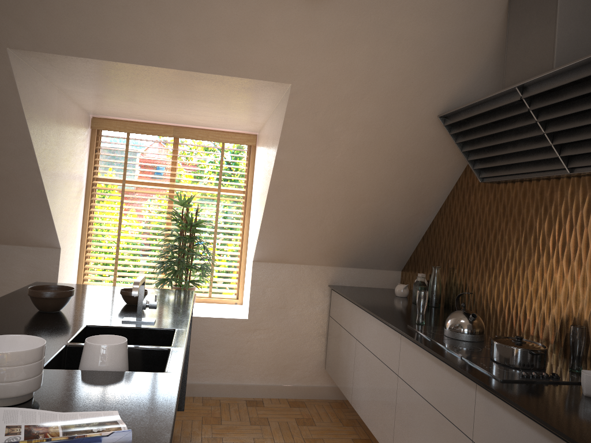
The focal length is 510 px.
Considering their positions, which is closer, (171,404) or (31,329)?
(171,404)

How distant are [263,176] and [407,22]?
1680mm

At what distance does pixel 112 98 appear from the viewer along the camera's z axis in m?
3.61

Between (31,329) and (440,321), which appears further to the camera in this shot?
(440,321)

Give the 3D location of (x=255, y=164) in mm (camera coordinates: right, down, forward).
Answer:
(-354, -315, 4585)

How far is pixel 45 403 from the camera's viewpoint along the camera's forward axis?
1368 mm

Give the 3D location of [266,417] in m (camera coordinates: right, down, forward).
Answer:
(-0.21, 1.58, 3.70)

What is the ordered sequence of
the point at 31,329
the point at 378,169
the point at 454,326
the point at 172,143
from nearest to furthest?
the point at 31,329
the point at 454,326
the point at 378,169
the point at 172,143

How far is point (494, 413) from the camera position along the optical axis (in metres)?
1.79

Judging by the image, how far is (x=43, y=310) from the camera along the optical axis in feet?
7.95

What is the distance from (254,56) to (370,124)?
827 millimetres

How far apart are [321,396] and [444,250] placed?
1616mm

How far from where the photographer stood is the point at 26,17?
8.02 ft

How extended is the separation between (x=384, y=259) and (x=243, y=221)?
137 centimetres

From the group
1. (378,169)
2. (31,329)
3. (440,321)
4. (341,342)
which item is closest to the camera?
(31,329)

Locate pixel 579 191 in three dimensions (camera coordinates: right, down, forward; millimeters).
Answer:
(1289, -39, 2319)

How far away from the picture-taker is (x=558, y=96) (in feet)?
6.84

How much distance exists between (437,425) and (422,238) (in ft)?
6.25

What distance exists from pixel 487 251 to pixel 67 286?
233 centimetres

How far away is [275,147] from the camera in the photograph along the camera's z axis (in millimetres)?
3292

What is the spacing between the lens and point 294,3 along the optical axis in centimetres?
245

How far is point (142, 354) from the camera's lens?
6.46ft

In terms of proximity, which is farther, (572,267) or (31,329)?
(572,267)
